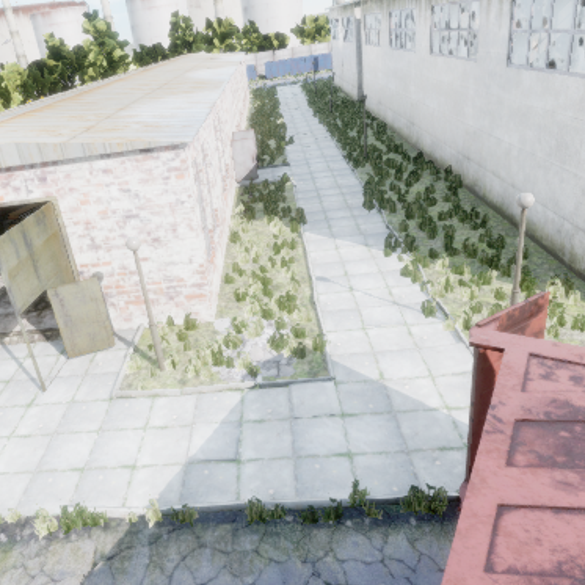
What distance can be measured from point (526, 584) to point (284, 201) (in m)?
19.3

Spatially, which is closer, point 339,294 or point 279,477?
point 279,477

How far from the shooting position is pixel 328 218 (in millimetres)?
19987

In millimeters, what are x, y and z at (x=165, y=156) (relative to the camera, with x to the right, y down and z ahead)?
(-3077, -3289, 11550)

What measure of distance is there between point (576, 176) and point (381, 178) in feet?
32.5

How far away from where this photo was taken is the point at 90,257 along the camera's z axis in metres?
12.7

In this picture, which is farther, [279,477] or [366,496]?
[279,477]

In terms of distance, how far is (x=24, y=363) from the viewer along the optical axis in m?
12.7

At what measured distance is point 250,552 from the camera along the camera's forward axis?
25.6 ft

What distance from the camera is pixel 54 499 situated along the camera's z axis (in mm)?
8819

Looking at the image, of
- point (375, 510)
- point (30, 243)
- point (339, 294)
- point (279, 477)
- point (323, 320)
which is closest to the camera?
point (375, 510)

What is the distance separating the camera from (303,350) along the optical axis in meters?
12.0

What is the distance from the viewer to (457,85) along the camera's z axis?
20.9 m

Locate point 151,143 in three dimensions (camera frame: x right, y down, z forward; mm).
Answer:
(-3312, -3484, 11146)

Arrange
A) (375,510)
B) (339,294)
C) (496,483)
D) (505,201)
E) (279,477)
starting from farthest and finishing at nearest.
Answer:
(505,201) → (339,294) → (279,477) → (375,510) → (496,483)

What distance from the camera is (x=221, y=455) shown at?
9.52 m

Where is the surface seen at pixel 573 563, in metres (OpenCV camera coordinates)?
(2.08, 2.04, 4.32)

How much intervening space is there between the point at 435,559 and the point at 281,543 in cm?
218

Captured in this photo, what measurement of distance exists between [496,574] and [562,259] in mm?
12757

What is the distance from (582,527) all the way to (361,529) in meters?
4.19

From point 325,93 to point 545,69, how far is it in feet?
125

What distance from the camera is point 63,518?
8.02 metres

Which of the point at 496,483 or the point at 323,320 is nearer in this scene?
the point at 496,483
